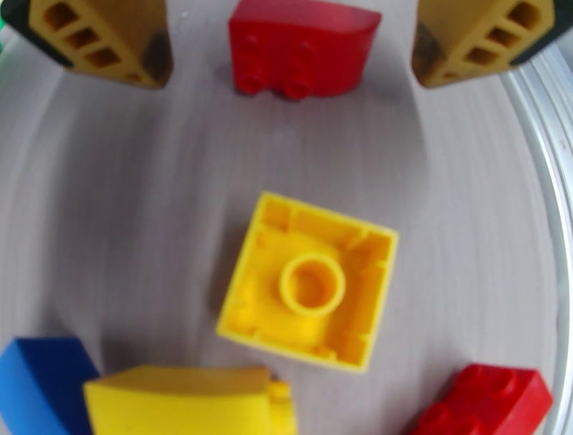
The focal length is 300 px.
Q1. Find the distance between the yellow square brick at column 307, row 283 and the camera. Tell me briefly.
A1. Estimated at 2.7 inches.

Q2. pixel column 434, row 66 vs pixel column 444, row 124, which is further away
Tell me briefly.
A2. pixel column 444, row 124

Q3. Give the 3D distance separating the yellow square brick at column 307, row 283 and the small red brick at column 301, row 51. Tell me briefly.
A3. 2.6 inches or so.

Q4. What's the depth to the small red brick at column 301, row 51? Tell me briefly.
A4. Looks like 3.2 inches.

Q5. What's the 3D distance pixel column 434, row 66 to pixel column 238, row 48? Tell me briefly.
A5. roughly 2.4 inches

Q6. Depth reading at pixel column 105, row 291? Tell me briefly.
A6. 3.0 inches.

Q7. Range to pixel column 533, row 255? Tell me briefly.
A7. Estimated at 3.4 inches.

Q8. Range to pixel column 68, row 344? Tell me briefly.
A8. Depth: 2.5 inches.

